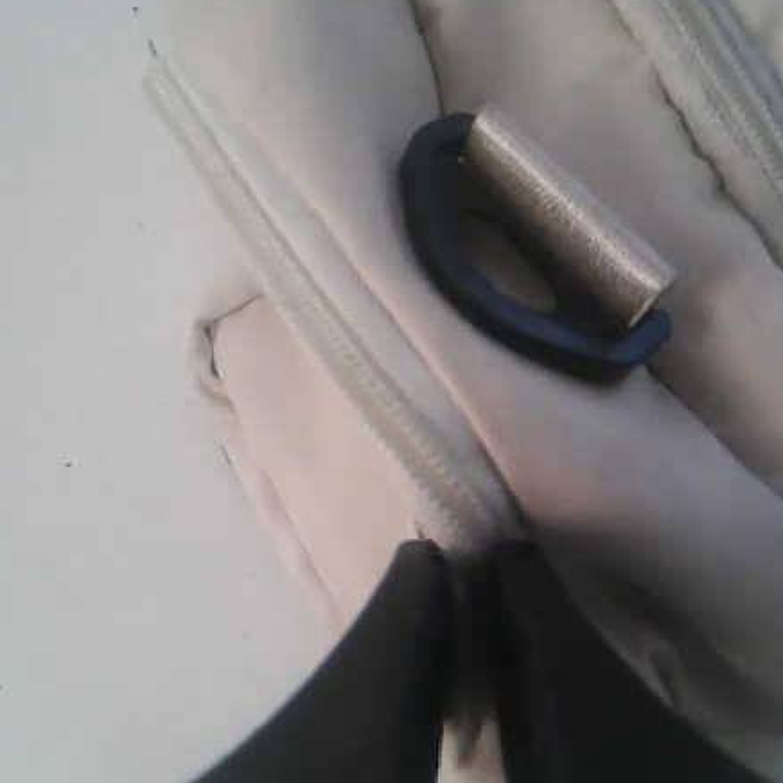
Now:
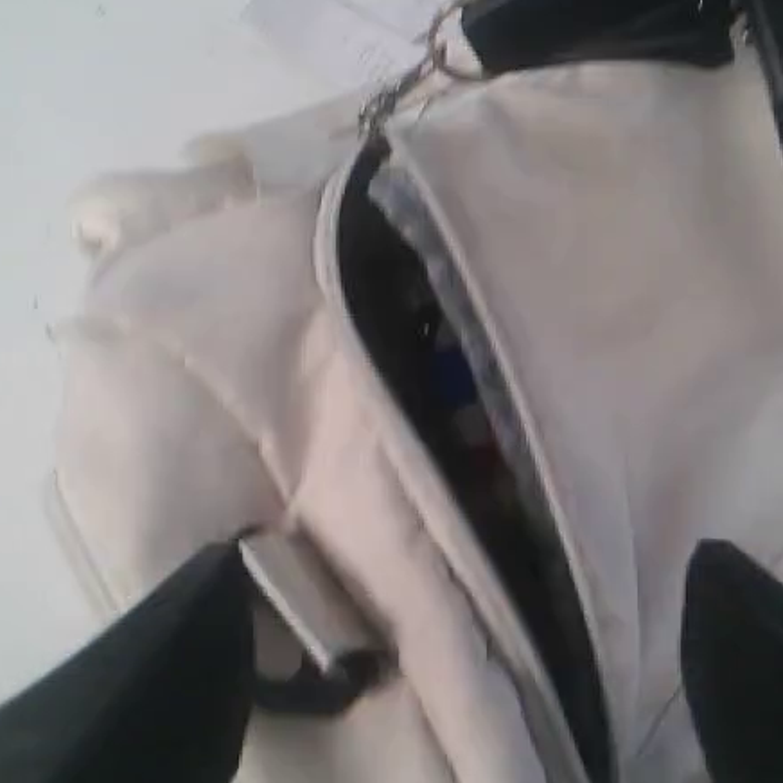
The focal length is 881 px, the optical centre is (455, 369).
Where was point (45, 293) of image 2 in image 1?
[143, 20]
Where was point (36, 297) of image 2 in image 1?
[133, 24]
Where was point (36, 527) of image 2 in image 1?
[136, 310]
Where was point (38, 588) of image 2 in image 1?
[139, 380]
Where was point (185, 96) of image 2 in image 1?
out of view
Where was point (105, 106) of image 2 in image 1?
out of view
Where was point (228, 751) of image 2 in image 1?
on the gripper
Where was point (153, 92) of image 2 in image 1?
out of view
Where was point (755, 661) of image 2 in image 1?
on the gripper
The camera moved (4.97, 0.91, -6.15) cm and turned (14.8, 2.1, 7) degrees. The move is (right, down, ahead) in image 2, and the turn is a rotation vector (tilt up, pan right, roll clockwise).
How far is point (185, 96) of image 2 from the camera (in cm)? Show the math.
Match in image 1: out of view, so can't triangulate
Depth by eye ≈ 46.7 cm
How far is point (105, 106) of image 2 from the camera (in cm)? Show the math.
Match in image 1: out of view, so can't triangulate
Depth by eye ≈ 45.4 cm
